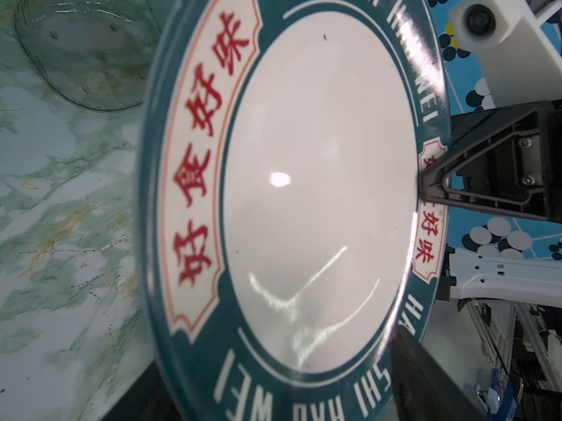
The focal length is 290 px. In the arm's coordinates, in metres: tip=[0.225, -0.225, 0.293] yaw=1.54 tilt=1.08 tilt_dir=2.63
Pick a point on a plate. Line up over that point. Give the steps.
Plate: pixel (293, 240)
Where the gripper would land: (282, 340)
Gap right in the image ≈ 0.001 m
Gap up in the image ≈ 0.031 m
Image right, in the arm's axes = (cos(yaw), sin(yaw)) = (cos(1.54), sin(1.54)) = (0.031, 1.000)
Image up, in the arm's axes = (-sin(yaw), cos(yaw)) = (-1.000, 0.031)
Move = gap right × image right + gap up × image up = 0.001 × (0.031, 1.000) + 0.031 × (-1.000, 0.031) = (-0.031, 0.002) m
Goal = tip + move = (0.225, -0.225) + (-0.031, 0.002) = (0.194, -0.223) m
Length of the move = √((-0.031)² + 0.002²) = 0.031 m
Already lined up (within 0.02 m)? 0.031 ≥ 0.02, so no
